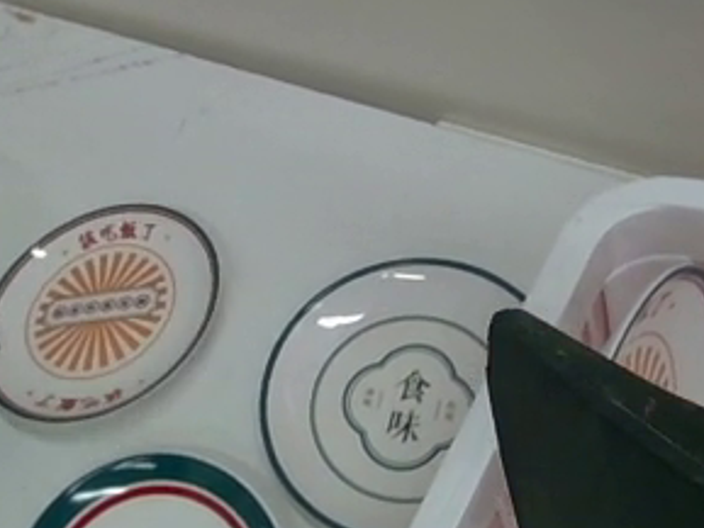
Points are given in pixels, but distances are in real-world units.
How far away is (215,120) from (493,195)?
225mm

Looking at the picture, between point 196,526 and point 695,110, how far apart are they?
374mm

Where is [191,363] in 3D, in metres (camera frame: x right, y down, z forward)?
(-0.105, 0.065, 0.624)

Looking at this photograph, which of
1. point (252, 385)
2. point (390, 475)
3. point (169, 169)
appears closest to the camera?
point (390, 475)

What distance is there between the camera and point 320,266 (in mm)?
644

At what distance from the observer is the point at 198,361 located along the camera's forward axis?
62.4 centimetres

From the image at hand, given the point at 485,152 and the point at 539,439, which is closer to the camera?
the point at 539,439

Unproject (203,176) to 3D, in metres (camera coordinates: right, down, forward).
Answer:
(-0.111, -0.065, 0.707)

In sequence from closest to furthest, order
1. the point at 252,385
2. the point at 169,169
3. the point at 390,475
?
the point at 390,475
the point at 252,385
the point at 169,169

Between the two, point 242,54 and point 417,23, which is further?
point 242,54

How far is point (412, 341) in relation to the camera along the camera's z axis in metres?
0.596

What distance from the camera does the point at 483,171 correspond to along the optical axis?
65.9cm

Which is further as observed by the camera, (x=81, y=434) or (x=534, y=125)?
(x=534, y=125)

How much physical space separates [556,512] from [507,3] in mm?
487

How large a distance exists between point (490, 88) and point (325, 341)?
20.0 cm

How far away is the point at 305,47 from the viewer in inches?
27.92

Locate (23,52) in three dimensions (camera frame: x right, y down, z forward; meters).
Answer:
(-0.296, -0.190, 0.831)

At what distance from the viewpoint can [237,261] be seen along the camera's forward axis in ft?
2.165

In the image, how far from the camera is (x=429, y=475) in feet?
1.807

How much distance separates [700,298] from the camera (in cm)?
44.9

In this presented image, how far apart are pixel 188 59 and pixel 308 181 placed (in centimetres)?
17.6

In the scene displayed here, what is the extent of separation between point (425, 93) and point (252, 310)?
19.7 centimetres

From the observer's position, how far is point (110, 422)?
0.612 m
